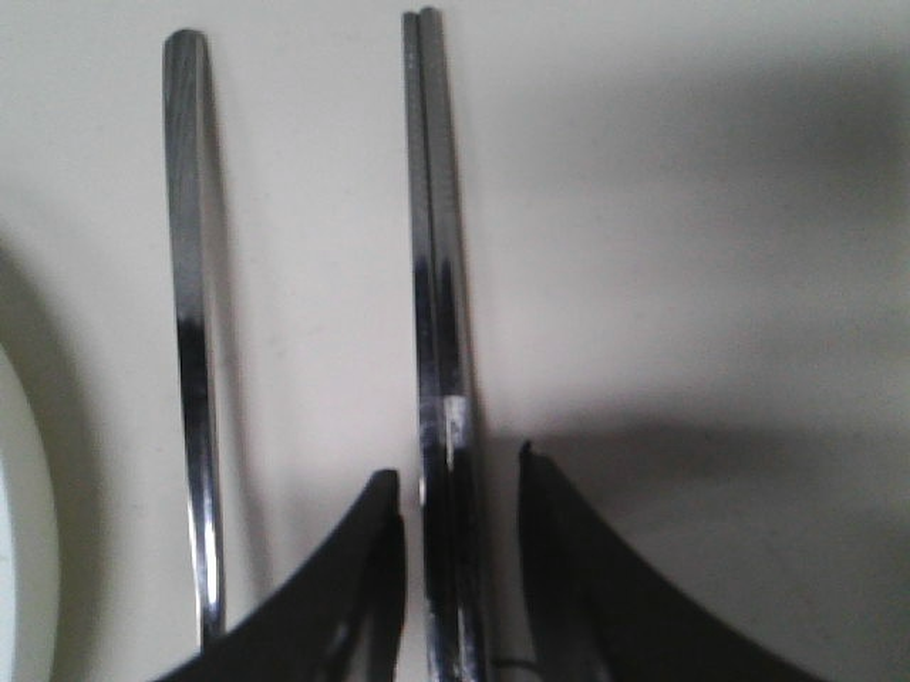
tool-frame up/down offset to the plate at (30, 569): down by 2.4 cm
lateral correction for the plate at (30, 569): left
